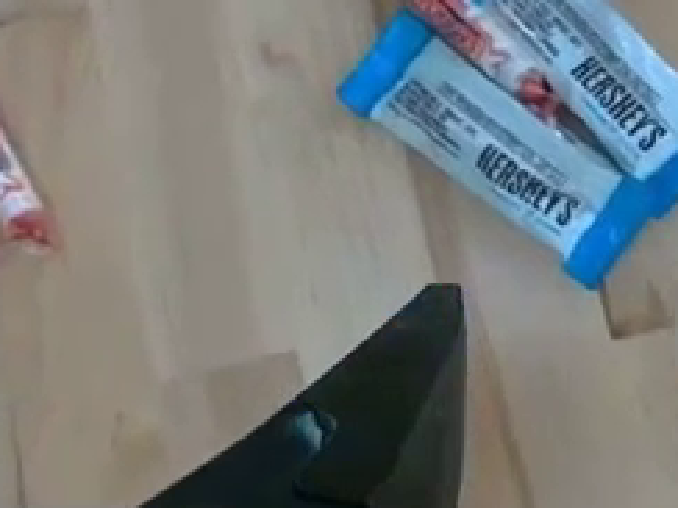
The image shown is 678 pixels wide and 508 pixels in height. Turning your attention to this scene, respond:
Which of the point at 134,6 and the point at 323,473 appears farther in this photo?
the point at 134,6

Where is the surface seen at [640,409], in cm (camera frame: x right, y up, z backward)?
(8.1, -4.2, -23.9)

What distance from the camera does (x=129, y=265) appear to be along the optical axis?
0.284m

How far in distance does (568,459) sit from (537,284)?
0.048 meters

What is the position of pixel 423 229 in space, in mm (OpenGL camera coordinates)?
(25, 7, -260)

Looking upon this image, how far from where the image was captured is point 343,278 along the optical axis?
0.265 m

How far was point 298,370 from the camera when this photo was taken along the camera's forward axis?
267 millimetres

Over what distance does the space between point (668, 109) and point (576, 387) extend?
8.0cm

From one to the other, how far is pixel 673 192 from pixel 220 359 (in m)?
0.137

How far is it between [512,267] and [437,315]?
0.161 metres

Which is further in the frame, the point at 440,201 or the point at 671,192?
the point at 440,201

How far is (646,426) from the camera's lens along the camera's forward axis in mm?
238

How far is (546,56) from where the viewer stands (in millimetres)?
241

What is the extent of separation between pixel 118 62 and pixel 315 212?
0.080 m

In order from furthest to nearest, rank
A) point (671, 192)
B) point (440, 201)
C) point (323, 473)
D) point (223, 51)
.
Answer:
1. point (223, 51)
2. point (440, 201)
3. point (671, 192)
4. point (323, 473)

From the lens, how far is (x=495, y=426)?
0.250 m

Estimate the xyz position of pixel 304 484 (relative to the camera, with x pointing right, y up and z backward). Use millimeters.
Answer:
(-2, -15, -64)

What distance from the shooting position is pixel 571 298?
0.808 ft

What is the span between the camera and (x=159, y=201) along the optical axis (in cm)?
28.4

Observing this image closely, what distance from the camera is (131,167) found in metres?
0.287

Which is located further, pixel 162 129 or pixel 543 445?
pixel 162 129

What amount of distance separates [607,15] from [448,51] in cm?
4.5

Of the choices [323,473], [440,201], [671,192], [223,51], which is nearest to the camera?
[323,473]
